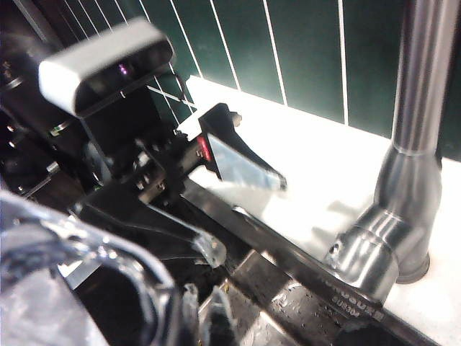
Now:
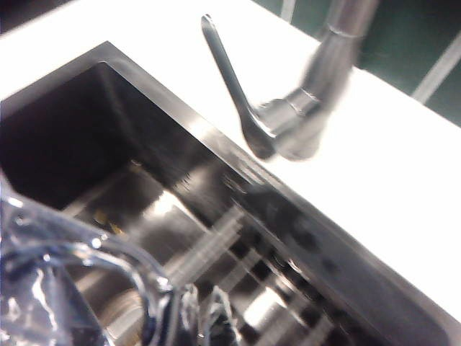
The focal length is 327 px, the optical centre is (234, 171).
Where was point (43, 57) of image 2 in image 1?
hidden
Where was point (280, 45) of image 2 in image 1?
[348, 149]
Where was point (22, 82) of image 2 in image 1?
hidden
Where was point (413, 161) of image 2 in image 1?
out of view
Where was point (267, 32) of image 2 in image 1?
[331, 140]
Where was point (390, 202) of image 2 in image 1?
out of view
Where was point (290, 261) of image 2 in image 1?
out of view
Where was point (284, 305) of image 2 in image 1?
out of view
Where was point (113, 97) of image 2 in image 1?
[196, 227]
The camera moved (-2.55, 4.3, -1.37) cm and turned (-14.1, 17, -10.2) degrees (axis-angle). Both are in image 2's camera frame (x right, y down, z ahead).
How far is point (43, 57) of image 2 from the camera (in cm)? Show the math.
Same point in image 1: hidden, so can't triangulate
Depth ≈ 39.0 cm
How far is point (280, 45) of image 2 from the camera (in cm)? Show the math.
Same point in image 1: (348, 149)
Lens distortion: small
With the camera's turn undone = (348, 149) rotated by (14.1, -17, 10.2) degrees = (258, 81)
Shift in y = 81 − 45 = 36 px
Pixels from centre = 81 − 171 = -90 px
Depth = (focal length × move down − pixels from centre × move ahead) / shift = (327 × 4.3 − (-90) × (-1.37)) / 36 = (1406.1 − 123.3) / 36 = 1282.8 / 36 = 35.6 cm
